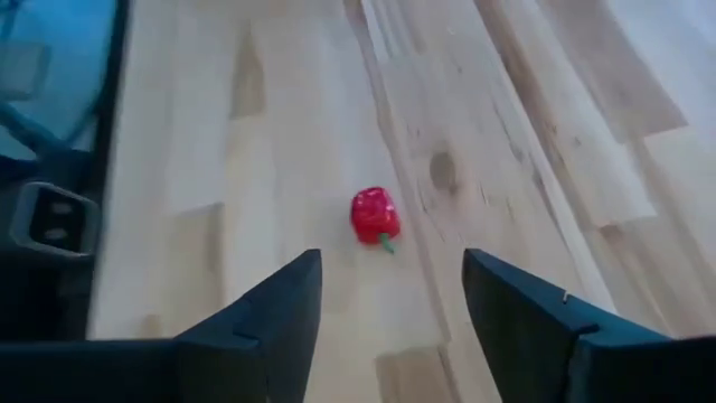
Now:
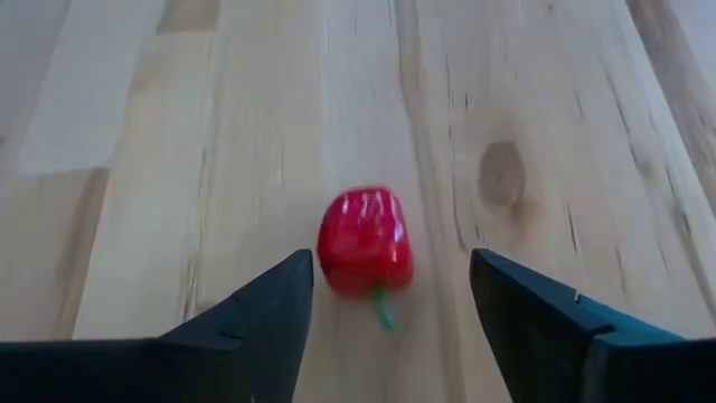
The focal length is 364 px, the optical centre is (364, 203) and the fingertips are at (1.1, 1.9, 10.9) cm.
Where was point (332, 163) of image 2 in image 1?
[348, 177]
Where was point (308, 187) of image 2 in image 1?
[335, 193]
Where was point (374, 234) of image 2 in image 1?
[377, 210]
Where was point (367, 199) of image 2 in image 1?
[371, 194]
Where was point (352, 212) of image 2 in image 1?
[365, 201]
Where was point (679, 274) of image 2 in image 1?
[540, 211]
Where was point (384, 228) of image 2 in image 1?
[382, 206]
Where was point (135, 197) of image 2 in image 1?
[242, 214]
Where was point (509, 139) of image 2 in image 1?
[444, 150]
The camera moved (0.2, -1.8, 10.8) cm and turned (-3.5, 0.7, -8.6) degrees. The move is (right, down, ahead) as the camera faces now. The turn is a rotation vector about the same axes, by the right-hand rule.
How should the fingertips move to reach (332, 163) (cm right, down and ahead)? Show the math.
Match in image 1: (348, 177)
Lens distortion: small, but the shift is too small to rely on once the turn is undone
Depth by eye ≈ 14.0 cm
Right of the camera = (x - centre x) × depth / focal length = (332 - 364) × 14.0 / 364 = -1.2 cm
Down from the camera = (y - centre y) × depth / focal length = (163 - 203) × 14.0 / 364 = -1.5 cm
From the fingertips = (right, down, depth) - fingertips = (-1.2, -1.5, 14.0) - (1.1, 1.9, 10.9) = (-2.3, -3.4, 3.1) cm
Would the fingertips close on that exact spot? no
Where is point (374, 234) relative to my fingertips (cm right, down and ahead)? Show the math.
Match in image 1: (377, 210)
Lens distortion: small
With the camera's turn undone = (377, 210) rotated by (3.5, -0.7, 8.6) degrees = (373, 189)
Shift in y = 189 - 234 = -45 px
Pixels from centre = 189 - 203 = -14 px
Depth = (focal length × move down - pixels from centre × move ahead) / shift = (364 × (-1.8) - (-14) × 10.8) / (-45) = (-655.2 - (-151.2)) / (-45) = -504 / (-45) = 11.2 cm
Right of the camera = (x - centre x) × depth / focal length = (374 - 364) × 11.2 / 364 = 0.3 cm
Down from the camera = (y - centre y) × depth / focal length = (234 - 203) × 11.2 / 364 = 1.0 cm
From the fingertips = (right, down, depth) - fingertips = (0.3, 1.0, 11.2) - (1.1, 1.9, 10.9) = (-0.8, -0.9, 0.3) cm
Would the fingertips close on that exact spot? maybe
